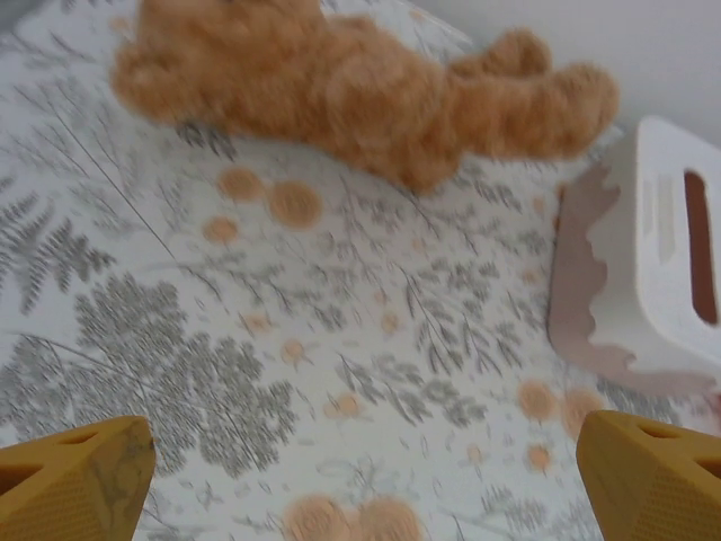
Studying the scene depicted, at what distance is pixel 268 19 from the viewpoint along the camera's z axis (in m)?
0.261

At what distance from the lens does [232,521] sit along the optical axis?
233 mm

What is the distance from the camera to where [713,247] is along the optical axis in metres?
0.310

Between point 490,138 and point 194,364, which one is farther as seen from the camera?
point 490,138

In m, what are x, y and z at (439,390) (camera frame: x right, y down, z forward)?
(0.056, 0.080, 0.296)

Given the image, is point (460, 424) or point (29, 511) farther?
point (460, 424)

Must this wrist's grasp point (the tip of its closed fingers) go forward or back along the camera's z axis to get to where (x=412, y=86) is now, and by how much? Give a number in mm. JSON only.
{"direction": "forward", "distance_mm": 127}

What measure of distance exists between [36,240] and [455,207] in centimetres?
28.9

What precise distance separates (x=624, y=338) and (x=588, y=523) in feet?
0.417

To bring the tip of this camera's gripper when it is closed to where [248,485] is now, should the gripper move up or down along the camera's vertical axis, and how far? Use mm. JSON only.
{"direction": "down", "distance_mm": 83}

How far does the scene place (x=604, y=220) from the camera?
318 millimetres

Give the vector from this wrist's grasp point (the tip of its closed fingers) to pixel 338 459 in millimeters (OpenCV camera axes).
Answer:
(-12, 76, 167)

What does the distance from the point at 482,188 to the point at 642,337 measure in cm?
17.0

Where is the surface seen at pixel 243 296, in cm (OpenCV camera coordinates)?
(-7.1, 1.7, 28.2)

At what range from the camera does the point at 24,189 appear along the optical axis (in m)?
0.266

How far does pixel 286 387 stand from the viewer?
26.8cm

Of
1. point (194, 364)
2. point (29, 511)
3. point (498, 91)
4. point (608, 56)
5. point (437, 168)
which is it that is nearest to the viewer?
point (29, 511)

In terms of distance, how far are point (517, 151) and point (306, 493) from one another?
25.5 cm

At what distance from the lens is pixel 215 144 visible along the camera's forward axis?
317 millimetres

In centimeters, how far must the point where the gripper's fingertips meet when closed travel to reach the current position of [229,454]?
18.1

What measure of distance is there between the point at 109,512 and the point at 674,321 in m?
0.302

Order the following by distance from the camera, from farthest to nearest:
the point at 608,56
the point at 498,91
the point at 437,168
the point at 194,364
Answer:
1. the point at 608,56
2. the point at 437,168
3. the point at 498,91
4. the point at 194,364

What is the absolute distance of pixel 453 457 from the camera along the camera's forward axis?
282 millimetres

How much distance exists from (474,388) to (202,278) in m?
0.195

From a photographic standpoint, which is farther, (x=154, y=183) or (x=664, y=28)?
(x=664, y=28)

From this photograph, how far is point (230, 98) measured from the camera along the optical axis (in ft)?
0.888

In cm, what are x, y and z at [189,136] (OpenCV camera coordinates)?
(-11.8, -9.5, 31.4)
